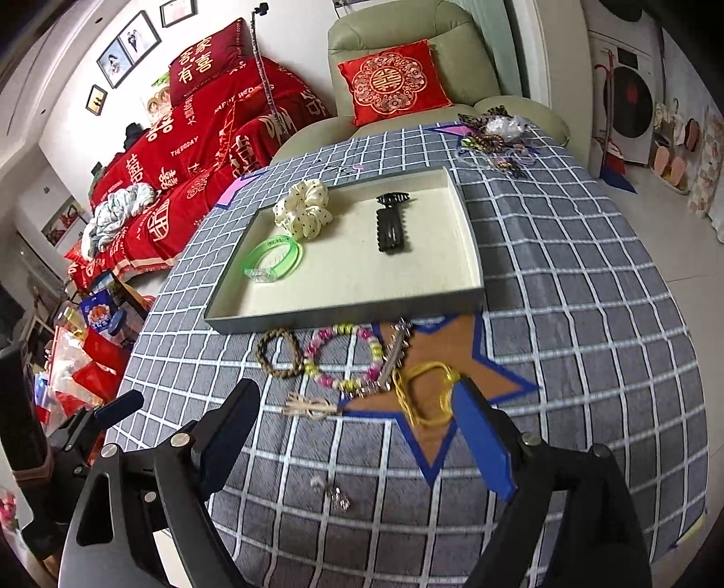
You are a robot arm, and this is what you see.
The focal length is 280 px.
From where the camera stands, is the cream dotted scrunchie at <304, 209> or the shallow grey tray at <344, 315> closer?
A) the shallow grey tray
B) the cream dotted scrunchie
A
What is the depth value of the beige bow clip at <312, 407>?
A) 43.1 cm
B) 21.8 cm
B
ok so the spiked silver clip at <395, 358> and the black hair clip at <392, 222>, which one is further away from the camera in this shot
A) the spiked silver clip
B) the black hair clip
B
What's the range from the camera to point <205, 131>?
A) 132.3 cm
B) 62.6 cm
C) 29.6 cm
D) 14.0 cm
A
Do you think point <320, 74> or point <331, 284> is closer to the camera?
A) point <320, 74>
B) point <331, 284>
B
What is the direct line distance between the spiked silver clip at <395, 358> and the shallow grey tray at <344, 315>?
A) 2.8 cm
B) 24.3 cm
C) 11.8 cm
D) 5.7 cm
D
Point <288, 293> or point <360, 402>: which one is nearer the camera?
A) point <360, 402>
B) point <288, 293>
A
